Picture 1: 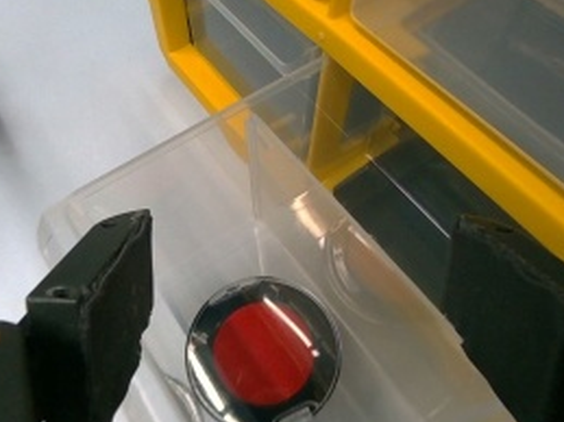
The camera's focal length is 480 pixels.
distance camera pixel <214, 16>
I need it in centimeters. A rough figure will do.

24

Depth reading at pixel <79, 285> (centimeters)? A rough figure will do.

7

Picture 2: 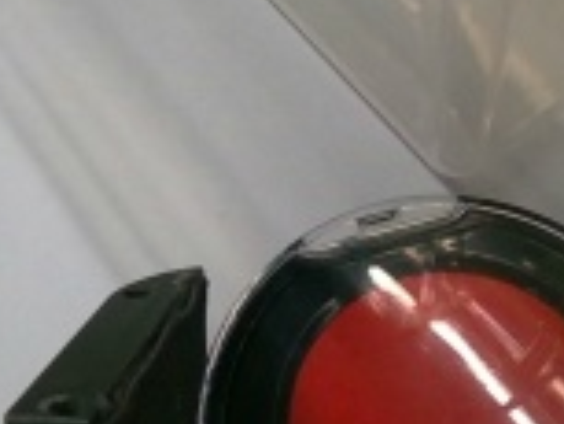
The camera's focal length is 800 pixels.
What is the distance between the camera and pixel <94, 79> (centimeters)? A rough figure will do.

19

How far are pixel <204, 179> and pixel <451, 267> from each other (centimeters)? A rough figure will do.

9

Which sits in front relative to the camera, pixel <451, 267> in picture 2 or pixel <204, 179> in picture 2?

pixel <451, 267> in picture 2

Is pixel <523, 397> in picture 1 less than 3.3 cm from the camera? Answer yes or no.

no

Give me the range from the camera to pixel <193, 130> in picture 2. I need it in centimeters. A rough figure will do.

18

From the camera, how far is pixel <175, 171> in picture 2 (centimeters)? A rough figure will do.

17

